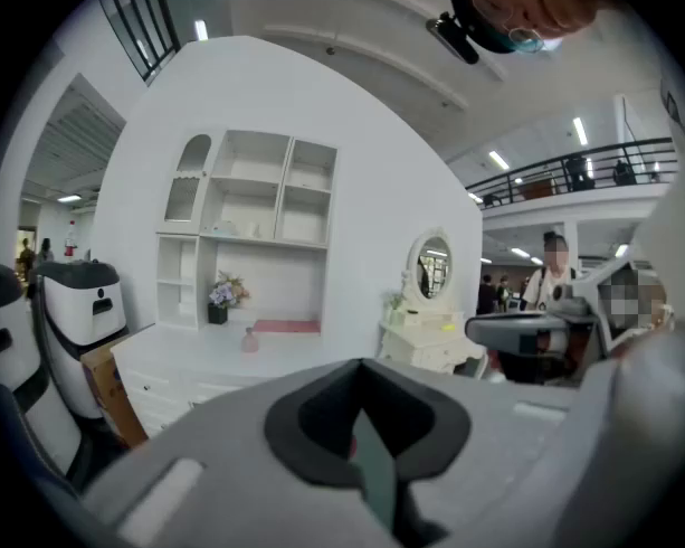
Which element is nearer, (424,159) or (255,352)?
(255,352)

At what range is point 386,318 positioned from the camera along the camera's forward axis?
4.252ft

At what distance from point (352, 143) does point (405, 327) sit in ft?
4.84

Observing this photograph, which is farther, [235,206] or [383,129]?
[383,129]

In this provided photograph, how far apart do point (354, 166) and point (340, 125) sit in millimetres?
380

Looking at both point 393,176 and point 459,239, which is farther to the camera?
point 459,239

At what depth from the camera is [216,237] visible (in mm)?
766

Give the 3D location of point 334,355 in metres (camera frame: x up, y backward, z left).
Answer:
(-0.615, -1.202, 0.064)

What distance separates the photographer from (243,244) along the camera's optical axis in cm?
100.8

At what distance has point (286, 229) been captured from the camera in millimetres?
1068

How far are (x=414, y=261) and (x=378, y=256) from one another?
0.31m

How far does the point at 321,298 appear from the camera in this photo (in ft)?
3.33

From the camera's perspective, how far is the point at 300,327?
3.348 ft

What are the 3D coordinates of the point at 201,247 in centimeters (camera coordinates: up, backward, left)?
(14.3, -76.9, 76.5)

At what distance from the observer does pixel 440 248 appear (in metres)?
1.45

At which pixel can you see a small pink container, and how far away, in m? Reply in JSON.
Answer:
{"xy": [249, 340], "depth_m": 0.676}

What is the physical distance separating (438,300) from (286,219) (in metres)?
1.44

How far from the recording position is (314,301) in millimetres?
1168
